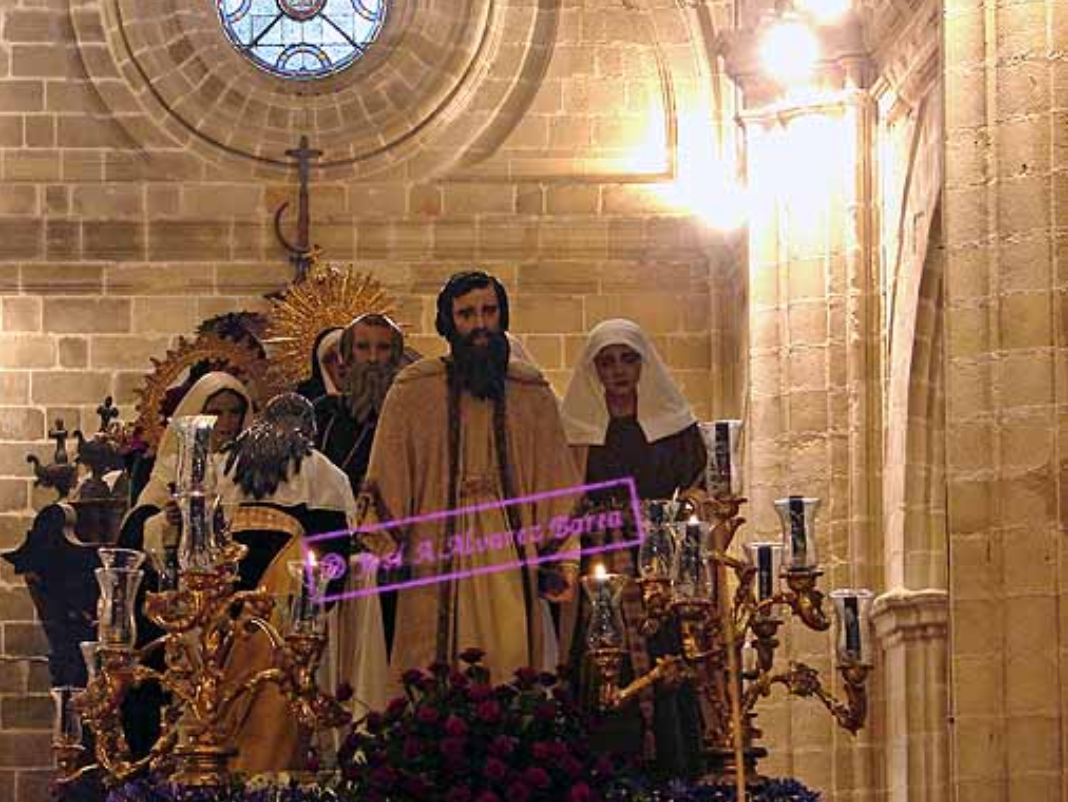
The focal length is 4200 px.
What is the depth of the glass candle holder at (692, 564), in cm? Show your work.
Endpoints: (692, 516), (692, 601)
Real size ≈ 32.8 cm
Size in the image = 601 − 516 = 85 px
Distance = focal length × real size ÷ size in the image = 4200 × 32.8 ÷ 85 = 1620.7 cm
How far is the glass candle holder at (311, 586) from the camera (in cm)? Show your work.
Endpoints: (309, 550), (308, 634)
Real size ≈ 32.8 cm
Size in the image = √((309 − 308)² + (634 − 550)²) = 84 px
Distance = focal length × real size ÷ size in the image = 4200 × 32.8 ÷ 84 = 1640.0 cm
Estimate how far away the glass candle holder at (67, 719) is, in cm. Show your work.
Endpoints: (64, 686), (67, 745)
Real size ≈ 24.8 cm
Size in the image = √((67 − 64)² + (745 − 686)²) = 59 px
Distance = focal length × real size ÷ size in the image = 4200 × 24.8 ÷ 59 = 1765.4 cm
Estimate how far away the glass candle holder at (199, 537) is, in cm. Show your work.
Endpoints: (199, 491), (199, 572)
Real size ≈ 31.1 cm
Size in the image = 572 − 491 = 81 px
Distance = focal length × real size ÷ size in the image = 4200 × 31.1 ÷ 81 = 1612.6 cm
